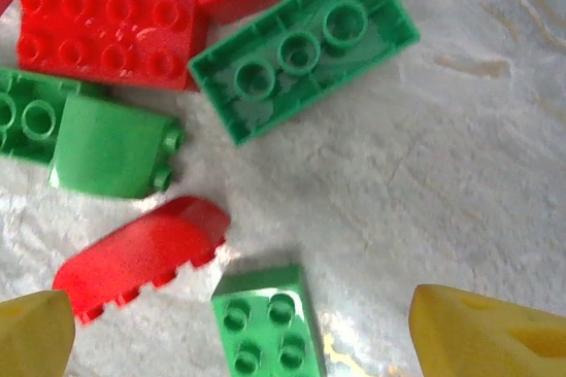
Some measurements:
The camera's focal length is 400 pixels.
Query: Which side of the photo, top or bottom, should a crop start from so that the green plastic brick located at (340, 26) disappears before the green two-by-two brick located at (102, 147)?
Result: top
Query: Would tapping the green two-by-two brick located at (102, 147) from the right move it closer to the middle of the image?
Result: no
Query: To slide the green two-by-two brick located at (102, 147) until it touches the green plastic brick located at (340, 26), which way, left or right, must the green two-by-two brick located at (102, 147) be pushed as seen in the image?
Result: right
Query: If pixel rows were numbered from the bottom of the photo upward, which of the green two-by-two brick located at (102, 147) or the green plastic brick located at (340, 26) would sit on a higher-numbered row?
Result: the green plastic brick
